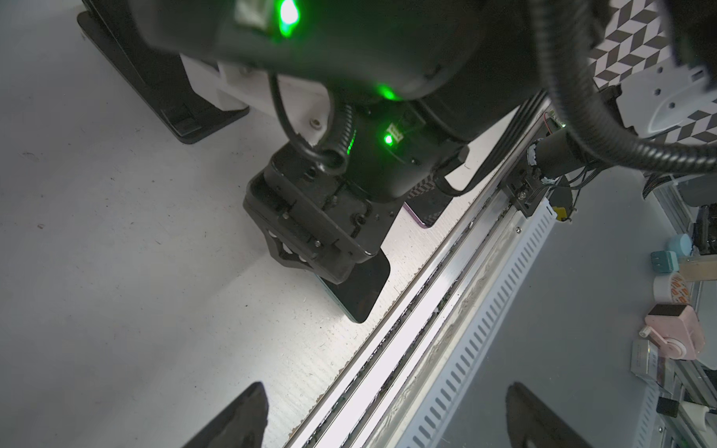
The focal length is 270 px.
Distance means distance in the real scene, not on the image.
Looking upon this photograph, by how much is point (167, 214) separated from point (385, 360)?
0.783 ft

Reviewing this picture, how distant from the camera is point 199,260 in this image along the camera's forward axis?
0.236m

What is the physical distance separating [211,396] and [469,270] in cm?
30.0

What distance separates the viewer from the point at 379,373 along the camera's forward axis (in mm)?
268

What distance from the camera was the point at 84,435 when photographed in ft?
0.625

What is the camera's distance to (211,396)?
21.7 cm

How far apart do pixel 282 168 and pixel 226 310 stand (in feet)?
0.542

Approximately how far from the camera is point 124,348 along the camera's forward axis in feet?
0.681

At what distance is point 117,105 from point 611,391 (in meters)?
0.713

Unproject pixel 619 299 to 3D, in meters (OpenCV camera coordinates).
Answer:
(0.477, 0.127, 0.437)

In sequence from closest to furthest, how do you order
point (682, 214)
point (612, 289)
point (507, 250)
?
point (507, 250) < point (612, 289) < point (682, 214)

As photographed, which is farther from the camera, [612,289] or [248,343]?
[612,289]

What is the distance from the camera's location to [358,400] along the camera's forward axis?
0.837 feet

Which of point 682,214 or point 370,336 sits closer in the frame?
point 370,336

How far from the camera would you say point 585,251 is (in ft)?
1.407

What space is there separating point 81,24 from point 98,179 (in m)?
0.118

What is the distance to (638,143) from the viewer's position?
7.2cm

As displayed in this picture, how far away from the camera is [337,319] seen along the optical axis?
0.866 feet

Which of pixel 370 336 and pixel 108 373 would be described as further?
pixel 370 336

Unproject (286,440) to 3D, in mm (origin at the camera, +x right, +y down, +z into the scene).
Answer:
(-63, 178, 226)

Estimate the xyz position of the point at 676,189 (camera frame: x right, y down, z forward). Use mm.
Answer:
(835, -91, 631)

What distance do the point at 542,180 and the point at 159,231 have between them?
1.612 ft

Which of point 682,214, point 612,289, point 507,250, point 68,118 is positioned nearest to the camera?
point 68,118
